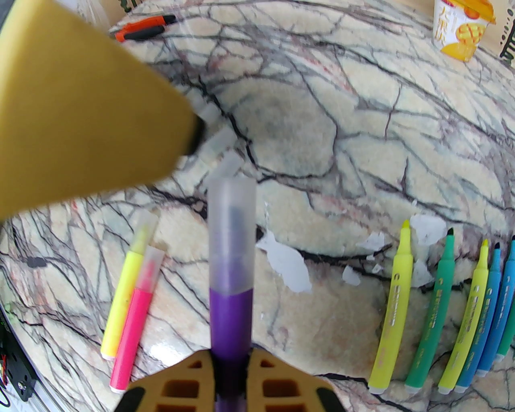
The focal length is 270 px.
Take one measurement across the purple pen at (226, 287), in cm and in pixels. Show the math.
True size ≈ 1.4 cm
Endpoints: (209, 287), (252, 287)
Size in pixels = 252 - 209 = 43 px
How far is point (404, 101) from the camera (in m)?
0.200
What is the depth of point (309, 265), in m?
0.179
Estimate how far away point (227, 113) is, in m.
0.243
